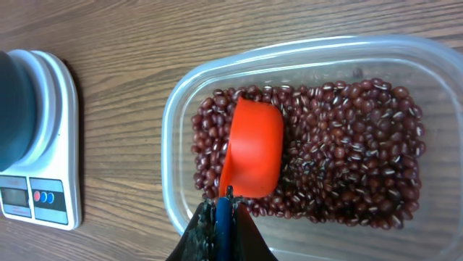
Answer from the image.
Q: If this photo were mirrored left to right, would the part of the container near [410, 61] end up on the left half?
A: Yes
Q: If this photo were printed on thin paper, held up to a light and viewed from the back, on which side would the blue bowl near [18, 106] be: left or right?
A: Right
